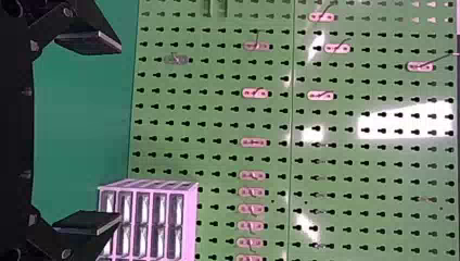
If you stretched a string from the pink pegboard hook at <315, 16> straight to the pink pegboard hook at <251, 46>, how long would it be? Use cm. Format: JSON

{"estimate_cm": 22.0}

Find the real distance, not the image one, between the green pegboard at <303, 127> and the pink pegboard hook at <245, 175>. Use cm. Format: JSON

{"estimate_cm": 23.8}

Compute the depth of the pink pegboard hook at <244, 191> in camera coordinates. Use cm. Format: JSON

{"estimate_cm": 70.6}

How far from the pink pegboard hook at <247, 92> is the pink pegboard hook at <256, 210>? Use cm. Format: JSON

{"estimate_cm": 35.5}

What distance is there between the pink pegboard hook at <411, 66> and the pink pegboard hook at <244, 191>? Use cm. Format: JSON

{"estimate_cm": 63.9}

